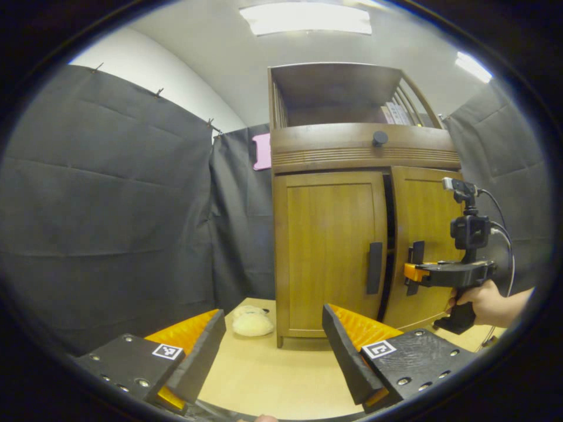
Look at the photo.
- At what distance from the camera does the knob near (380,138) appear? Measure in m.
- About 0.095m
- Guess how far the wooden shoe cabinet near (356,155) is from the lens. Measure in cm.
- About 10.5cm
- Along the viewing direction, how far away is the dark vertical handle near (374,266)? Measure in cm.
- About 9.5cm
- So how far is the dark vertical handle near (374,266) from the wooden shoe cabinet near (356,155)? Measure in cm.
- About 7.6cm
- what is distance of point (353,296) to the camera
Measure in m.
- About 0.100m
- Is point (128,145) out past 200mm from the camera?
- Yes
